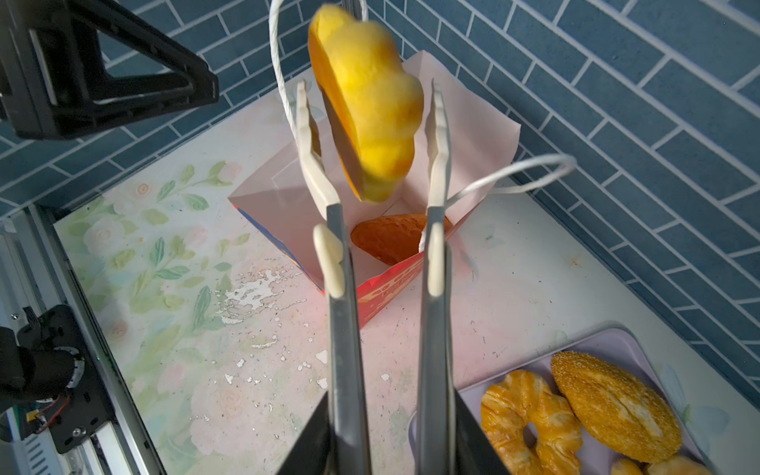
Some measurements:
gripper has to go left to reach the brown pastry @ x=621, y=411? No.
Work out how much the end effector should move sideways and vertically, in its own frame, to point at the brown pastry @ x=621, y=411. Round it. 12 in to the right; 9 in down.
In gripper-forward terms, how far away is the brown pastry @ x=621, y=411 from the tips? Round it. About 6 in.
